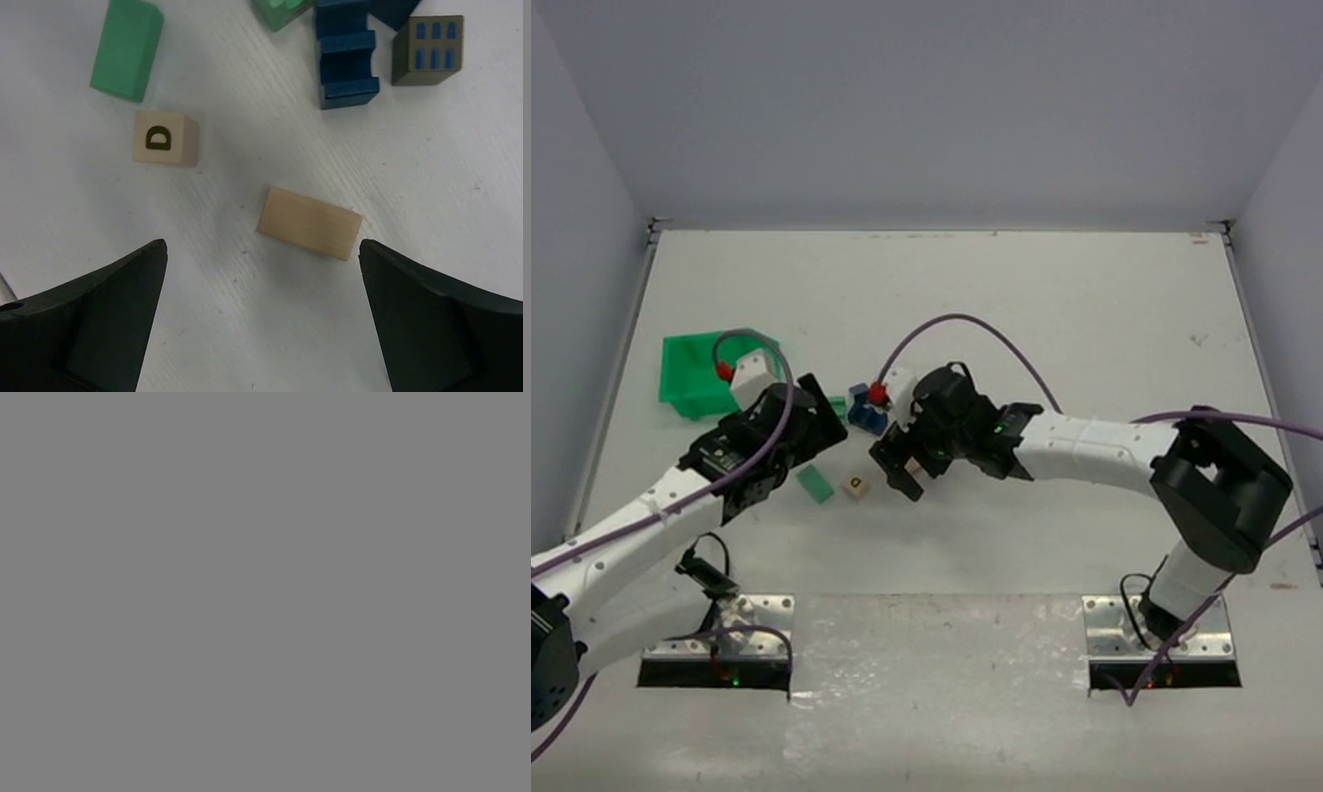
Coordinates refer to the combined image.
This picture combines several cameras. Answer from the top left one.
1. Checking alignment with the tan block seen at (309, 223): does the arm go left or right?
Right.
2. How far into the scene is the tan block seen at (309, 223), counting from the camera?
Roughly 0.19 meters.
